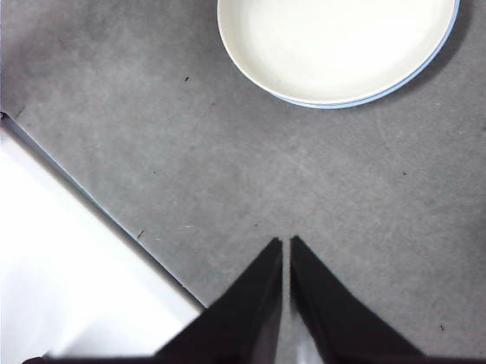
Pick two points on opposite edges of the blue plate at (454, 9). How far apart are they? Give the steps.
Real size: about 19.6 cm
Edges: (218, 29), (451, 29)
Size in the image = 451 - 218 = 233 px
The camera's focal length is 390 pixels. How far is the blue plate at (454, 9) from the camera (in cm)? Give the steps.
Depth = focal length * real size / size in the image = 390 * 19.6 / 233 = 32.8 cm
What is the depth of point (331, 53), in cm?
35.1
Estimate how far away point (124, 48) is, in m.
0.429
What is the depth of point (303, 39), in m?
0.363
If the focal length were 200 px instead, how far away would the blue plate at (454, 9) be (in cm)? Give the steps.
Depth = focal length * real size / size in the image = 200 * 19.6 / 233 = 16.8 cm
